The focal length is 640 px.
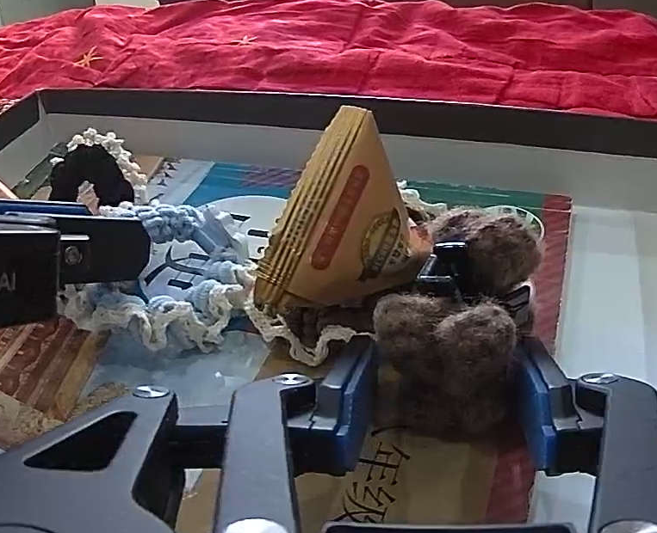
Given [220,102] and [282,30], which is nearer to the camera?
[220,102]

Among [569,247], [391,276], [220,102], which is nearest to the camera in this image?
[391,276]

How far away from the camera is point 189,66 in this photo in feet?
1.378

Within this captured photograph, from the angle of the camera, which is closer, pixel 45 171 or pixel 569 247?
pixel 569 247

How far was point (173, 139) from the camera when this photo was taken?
29.6 cm

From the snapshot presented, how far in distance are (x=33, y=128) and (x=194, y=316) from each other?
19.5 centimetres

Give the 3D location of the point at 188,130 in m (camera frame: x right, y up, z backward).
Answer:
(-0.067, 0.062, -0.291)

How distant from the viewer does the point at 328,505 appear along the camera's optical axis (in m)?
0.152

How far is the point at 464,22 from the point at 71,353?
0.342 m

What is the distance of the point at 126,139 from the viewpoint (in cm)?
30.7

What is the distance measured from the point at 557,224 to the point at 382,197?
0.081m

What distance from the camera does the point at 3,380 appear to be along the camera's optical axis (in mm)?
197

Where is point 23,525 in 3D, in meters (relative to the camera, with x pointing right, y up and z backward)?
(-0.034, -0.028, -0.059)

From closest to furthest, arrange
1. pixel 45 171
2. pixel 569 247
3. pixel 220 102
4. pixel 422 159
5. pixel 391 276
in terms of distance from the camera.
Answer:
pixel 391 276 → pixel 569 247 → pixel 422 159 → pixel 220 102 → pixel 45 171

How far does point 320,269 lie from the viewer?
0.173 m

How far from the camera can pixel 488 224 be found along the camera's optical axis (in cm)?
15.8

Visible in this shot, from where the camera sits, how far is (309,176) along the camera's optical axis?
0.576ft

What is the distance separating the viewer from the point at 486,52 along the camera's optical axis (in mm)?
381

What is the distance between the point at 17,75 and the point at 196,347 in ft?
1.234

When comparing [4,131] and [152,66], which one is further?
[152,66]

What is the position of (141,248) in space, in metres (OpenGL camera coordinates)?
(-0.055, 0.004, -0.182)

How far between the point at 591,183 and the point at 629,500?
19.0 cm

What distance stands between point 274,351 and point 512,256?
0.262ft
